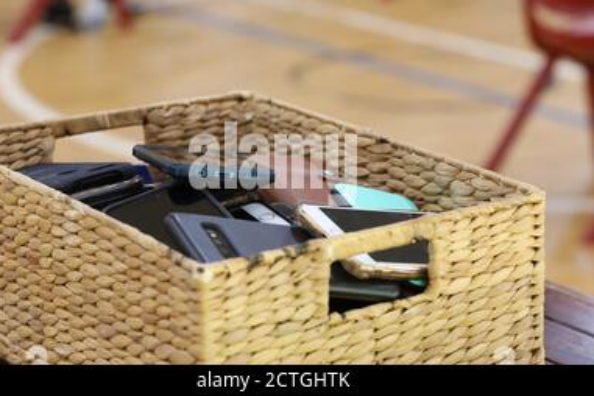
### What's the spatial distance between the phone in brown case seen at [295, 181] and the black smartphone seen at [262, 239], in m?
0.17

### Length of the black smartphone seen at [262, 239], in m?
0.15

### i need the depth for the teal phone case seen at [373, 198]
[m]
1.46

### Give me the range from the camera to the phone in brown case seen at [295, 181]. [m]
1.48

